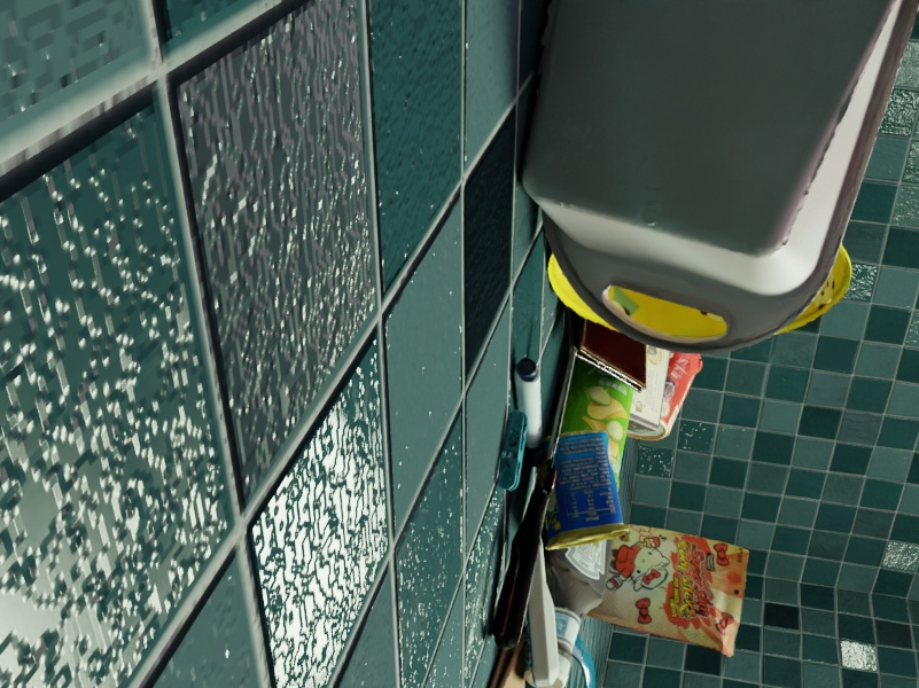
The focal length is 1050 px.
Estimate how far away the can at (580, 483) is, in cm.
84.8
